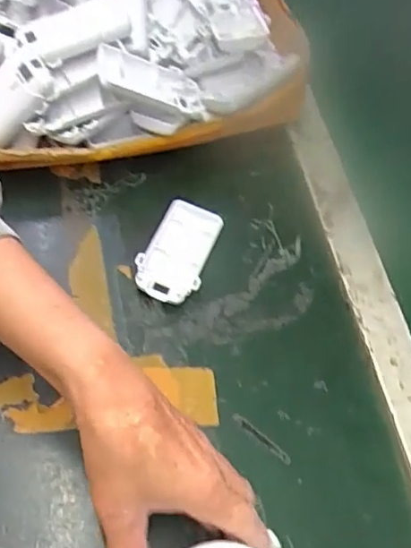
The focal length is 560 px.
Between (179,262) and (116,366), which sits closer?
(116,366)

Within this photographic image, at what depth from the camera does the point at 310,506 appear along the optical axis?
389mm

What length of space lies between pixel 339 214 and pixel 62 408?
299 millimetres

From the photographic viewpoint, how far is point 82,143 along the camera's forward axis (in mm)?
474

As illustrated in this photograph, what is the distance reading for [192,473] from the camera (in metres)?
0.288

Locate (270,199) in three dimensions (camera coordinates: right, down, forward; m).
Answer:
(0.058, -0.066, 0.522)

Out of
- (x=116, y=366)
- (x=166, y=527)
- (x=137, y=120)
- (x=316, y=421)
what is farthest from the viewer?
(x=137, y=120)

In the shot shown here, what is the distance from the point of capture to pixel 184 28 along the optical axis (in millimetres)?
521

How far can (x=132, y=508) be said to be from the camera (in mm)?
282

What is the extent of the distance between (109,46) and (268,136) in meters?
0.161

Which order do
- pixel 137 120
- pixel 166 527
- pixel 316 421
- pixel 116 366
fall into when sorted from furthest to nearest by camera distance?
1. pixel 137 120
2. pixel 316 421
3. pixel 166 527
4. pixel 116 366

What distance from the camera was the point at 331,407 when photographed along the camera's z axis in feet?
1.423

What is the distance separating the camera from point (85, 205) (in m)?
0.486

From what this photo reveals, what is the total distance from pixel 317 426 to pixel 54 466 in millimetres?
198

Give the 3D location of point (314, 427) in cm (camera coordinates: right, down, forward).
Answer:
(8.2, 11.7, 42.3)

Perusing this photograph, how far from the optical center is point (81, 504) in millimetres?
364

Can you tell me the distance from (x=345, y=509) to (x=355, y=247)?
0.730 ft

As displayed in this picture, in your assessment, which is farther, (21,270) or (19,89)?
(19,89)

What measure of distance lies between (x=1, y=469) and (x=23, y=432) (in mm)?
29

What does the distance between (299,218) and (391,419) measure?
18.9 cm

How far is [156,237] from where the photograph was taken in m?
0.466

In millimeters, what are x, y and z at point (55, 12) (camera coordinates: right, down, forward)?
(-126, -218, 477)
